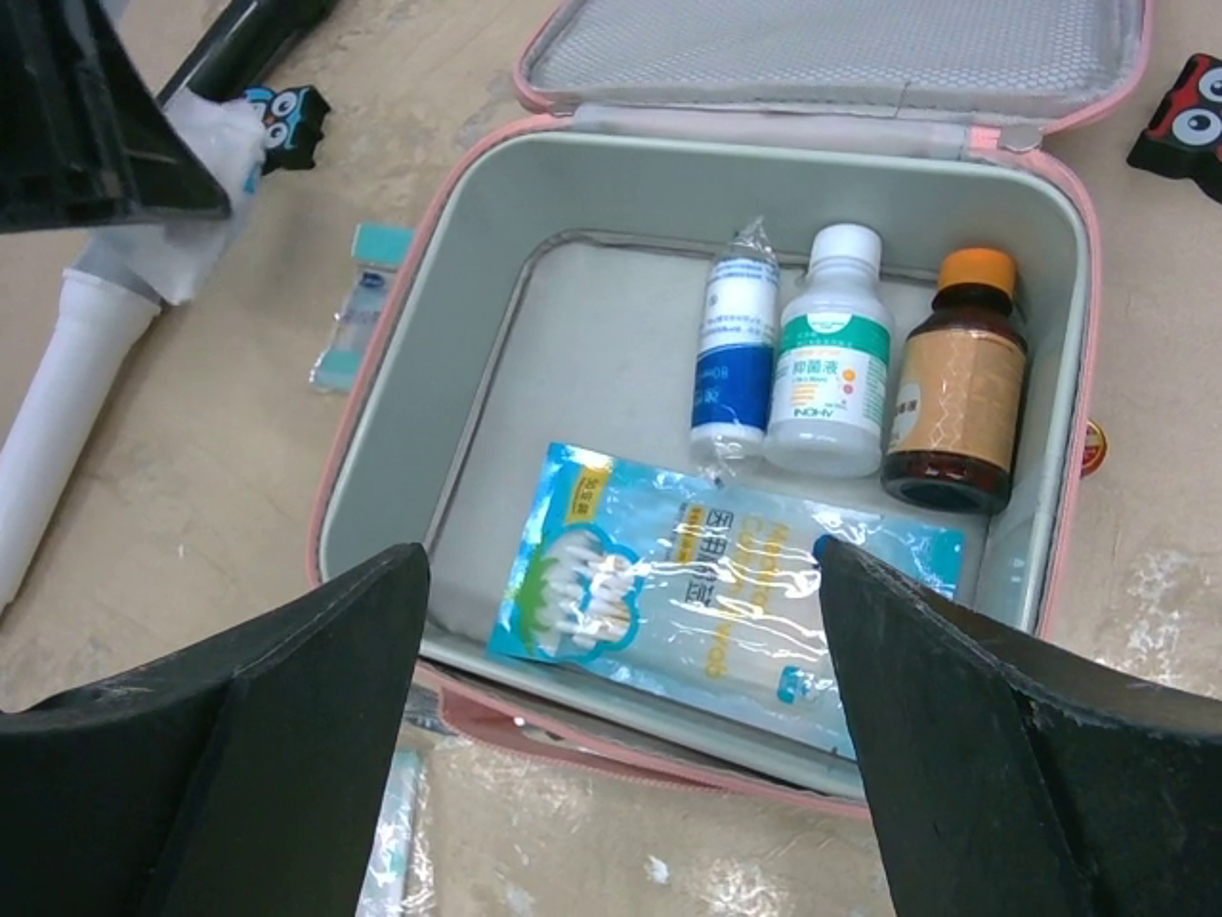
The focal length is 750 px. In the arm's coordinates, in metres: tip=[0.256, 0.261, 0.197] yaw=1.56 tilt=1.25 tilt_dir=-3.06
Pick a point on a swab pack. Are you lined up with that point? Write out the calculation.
Swab pack: pixel (726, 602)
Spot straight below the gripper: (734, 656)
Offset right in the image ≈ -0.002 m
Offset up in the image ≈ 0.021 m
Image right, in the arm's axes = (cos(yaw), sin(yaw)) = (cos(1.56), sin(1.56)) = (0.011, 1.000)
Image up, in the arm's axes = (-sin(yaw), cos(yaw)) = (-1.000, 0.011)
Move = offset right × image right + offset up × image up = -0.002 × (0.011, 1.000) + 0.021 × (-1.000, 0.011) = (-0.021, -0.002) m
Goal = tip + move = (0.256, 0.261) + (-0.021, -0.002) = (0.235, 0.259) m
Length of the move = √((-0.021)² + (-0.002)²) = 0.021 m
Lined up (within 0.02 m)? 0.021 ≥ 0.02, so no
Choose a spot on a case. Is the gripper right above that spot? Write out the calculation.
Case: pixel (392, 409)
Spot straight below the gripper: (734, 656)
Offset right in the image ≈ -0.128 m
Offset up in the image ≈ 0.096 m
Image right, in the arm's axes = (cos(yaw), sin(yaw)) = (cos(1.56), sin(1.56)) = (0.011, 1.000)
Image up, in the arm's axes = (-sin(yaw), cos(yaw)) = (-1.000, 0.011)
Move = offset right × image right + offset up × image up = -0.128 × (0.011, 1.000) + 0.096 × (-1.000, 0.011) = (-0.097, -0.127) m
Goal = tip + move = (0.256, 0.261) + (-0.097, -0.127) = (0.159, 0.134) m
Length of the move = √((-0.097)² + (-0.127)²) = 0.160 m
Lined up (within 0.02 m)? 0.160 ≥ 0.02, so no
